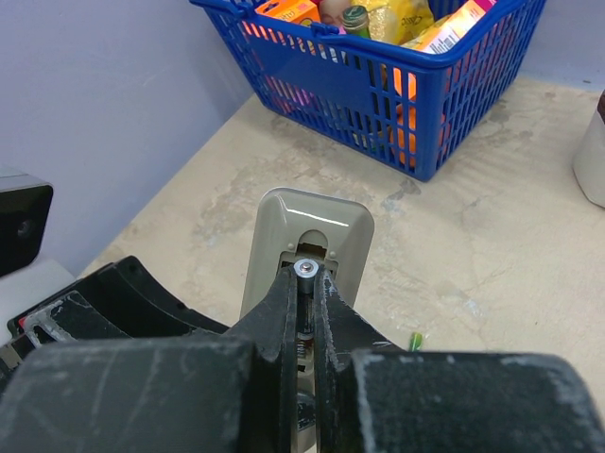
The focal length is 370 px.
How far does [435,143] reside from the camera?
0.412 m

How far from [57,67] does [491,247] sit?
1.871 feet

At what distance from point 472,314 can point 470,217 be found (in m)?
0.120

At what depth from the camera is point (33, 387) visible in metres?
0.032

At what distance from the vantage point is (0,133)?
0.445m

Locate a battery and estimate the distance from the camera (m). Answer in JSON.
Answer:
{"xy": [304, 272], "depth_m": 0.134}

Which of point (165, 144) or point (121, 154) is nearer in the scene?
point (121, 154)

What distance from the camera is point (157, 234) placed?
0.553 meters

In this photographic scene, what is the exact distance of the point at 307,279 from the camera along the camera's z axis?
129 millimetres

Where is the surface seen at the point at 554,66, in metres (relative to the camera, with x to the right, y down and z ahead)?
(0.349, -0.237, 0.524)

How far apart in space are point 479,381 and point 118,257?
599mm

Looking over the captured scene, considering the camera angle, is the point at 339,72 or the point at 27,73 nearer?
the point at 339,72

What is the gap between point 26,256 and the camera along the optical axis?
0.530 ft

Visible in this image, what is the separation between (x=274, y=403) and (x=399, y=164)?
1.511 ft

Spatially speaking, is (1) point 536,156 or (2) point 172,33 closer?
(1) point 536,156

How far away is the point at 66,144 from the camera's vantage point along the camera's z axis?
1.661 ft

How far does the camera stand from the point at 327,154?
551 millimetres

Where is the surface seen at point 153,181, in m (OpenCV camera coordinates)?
(-0.268, -0.087, 0.635)
